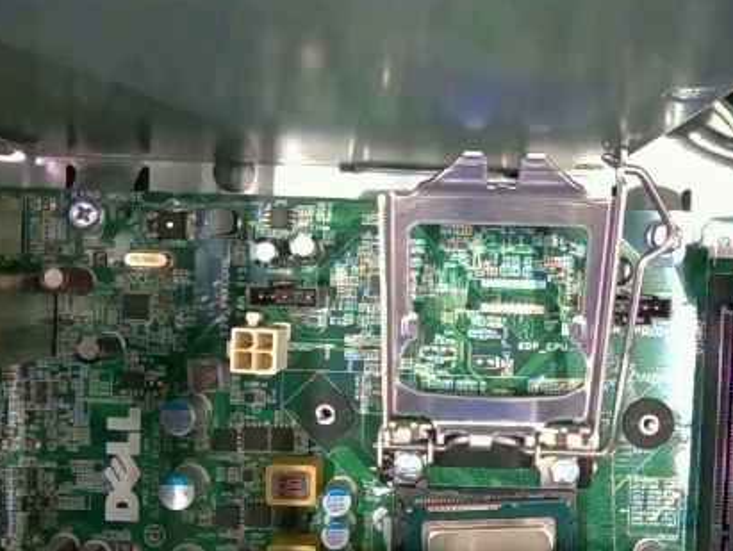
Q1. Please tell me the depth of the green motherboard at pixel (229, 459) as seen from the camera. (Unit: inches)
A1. 6.6 inches

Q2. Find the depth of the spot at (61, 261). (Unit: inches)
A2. 6.7 inches

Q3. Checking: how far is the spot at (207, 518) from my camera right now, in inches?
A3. 6.6 inches

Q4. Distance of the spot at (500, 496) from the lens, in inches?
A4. 6.2 inches

